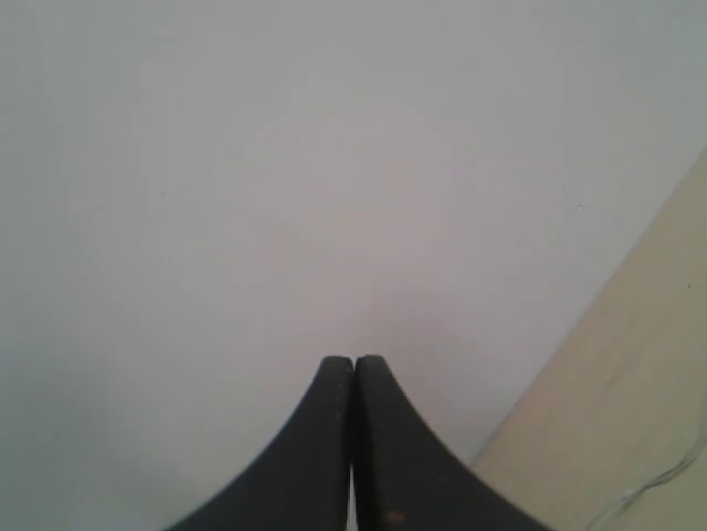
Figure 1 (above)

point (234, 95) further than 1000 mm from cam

No.

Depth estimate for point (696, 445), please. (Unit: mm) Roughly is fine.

Relative to the camera, point (696, 445) sits at a depth of 393 mm.

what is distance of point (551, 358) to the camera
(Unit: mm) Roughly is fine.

The distance between the lens and point (551, 358) is 678 mm.

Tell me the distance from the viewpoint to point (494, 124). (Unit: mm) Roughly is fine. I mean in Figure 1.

From where the picture was taken, point (494, 124) is about 614 mm away.

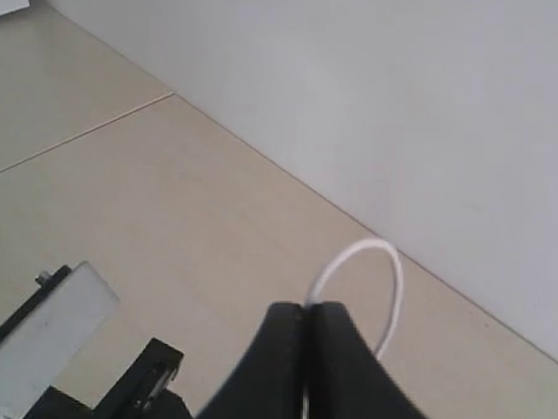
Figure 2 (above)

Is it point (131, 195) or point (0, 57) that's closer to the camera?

Between point (0, 57) and point (131, 195), the nearer to the camera turns out to be point (131, 195).

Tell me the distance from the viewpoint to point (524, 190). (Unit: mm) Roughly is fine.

Measured from the camera, point (524, 190) is 538 mm away.

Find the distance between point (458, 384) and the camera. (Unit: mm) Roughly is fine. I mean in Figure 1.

The estimated depth of point (458, 384) from the camera is 698 mm.

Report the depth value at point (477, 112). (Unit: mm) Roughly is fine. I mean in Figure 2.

From the lens, point (477, 112) is about 533 mm away.

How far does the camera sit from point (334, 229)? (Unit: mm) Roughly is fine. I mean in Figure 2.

Measured from the camera, point (334, 229) is 746 mm away.

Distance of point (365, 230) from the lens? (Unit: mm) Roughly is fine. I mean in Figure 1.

From the look of it, point (365, 230) is 657 mm from the camera.

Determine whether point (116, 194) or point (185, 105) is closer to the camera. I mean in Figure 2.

Point (116, 194) and point (185, 105) differ in depth, and the closer of them is point (116, 194).

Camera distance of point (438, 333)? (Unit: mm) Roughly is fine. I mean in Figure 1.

From where the picture was taken, point (438, 333) is about 683 mm away.

